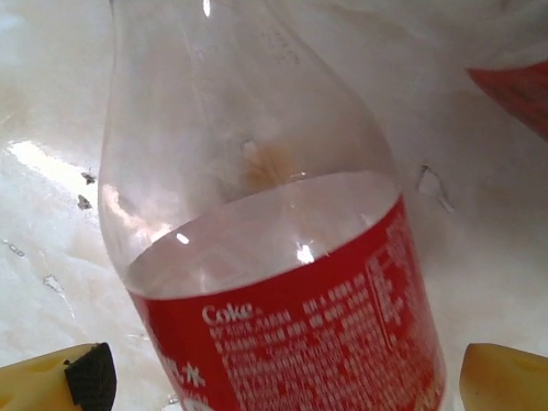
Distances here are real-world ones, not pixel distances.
As the crow flies, the spot at pixel column 379, row 240 to the spot at pixel column 230, row 365 is 3.5 cm.
As the crow flies, the spot at pixel column 327, row 80 to the spot at pixel column 353, row 324 is 6.8 cm.
As the crow flies, the spot at pixel column 212, row 337 to the spot at pixel column 123, row 244 is 7.3 cm.
Out of the spot at pixel column 379, row 240 and the spot at pixel column 30, row 314, closest to the camera is the spot at pixel column 379, row 240.
The image puts the spot at pixel column 327, row 80 at a depth of 11.7 cm.
From the viewpoint of this photo, the spot at pixel column 353, row 324 is 7.7 cm away.
